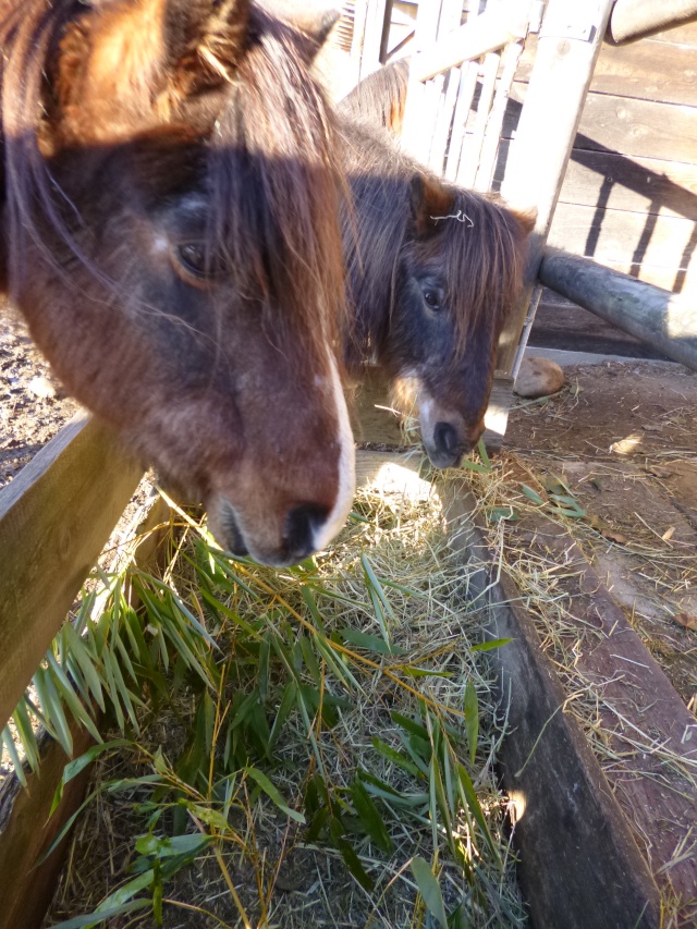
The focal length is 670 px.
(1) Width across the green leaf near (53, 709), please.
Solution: 0.020 m
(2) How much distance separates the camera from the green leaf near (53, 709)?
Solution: 0.693 m
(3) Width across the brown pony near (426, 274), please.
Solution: 0.327 m
